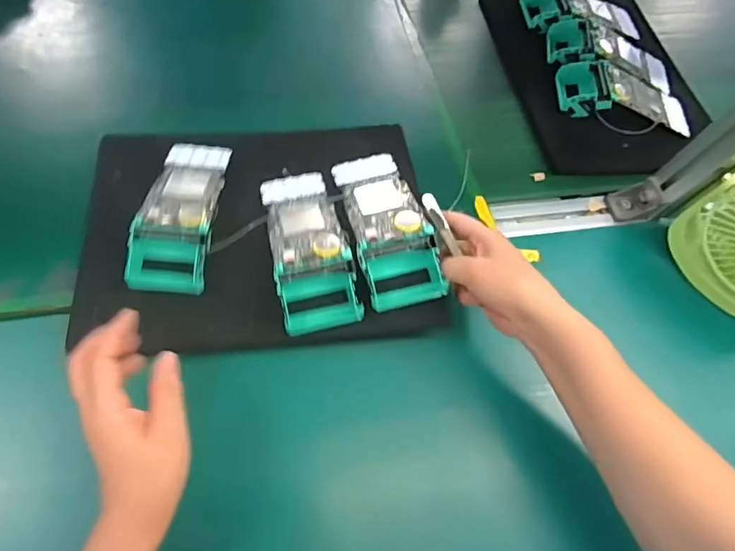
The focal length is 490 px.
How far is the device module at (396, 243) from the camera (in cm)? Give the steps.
Endpoints: (368, 156), (413, 305)
Actual size ≈ 15.2 cm
Size in pixels = sqrt((413 - 368)^2 + (305 - 156)^2) = 156 px
Distance from the camera = focal length * actual size / size in pixels = 490 * 15.2 / 156 = 47.7 cm
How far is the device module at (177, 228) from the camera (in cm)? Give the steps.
Endpoints: (190, 144), (160, 292)
Actual size ≈ 14.9 cm
Size in pixels = sqrt((190 - 160)^2 + (292 - 144)^2) = 151 px
Distance from the camera = focal length * actual size / size in pixels = 490 * 14.9 / 151 = 48.4 cm
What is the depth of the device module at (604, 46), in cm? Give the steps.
Endpoints: (545, 36), (665, 67)
Actual size ≈ 17.0 cm
Size in pixels = sqrt((665 - 545)^2 + (67 - 36)^2) = 124 px
Distance from the camera = focal length * actual size / size in pixels = 490 * 17.0 / 124 = 67.2 cm
